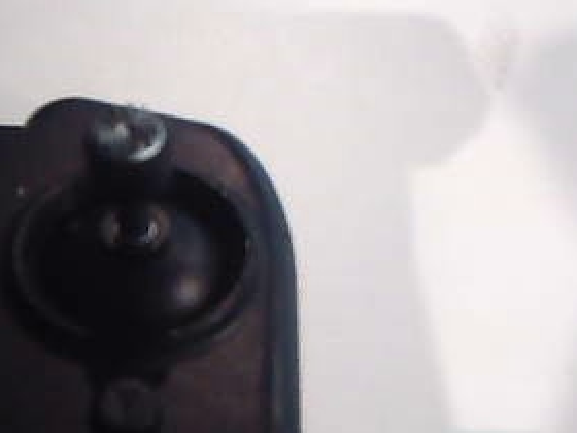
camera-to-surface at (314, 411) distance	143 mm
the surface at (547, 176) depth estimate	173 mm
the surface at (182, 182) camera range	117 mm
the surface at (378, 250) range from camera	161 mm
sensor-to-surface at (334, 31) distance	190 mm
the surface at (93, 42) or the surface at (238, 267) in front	the surface at (238, 267)
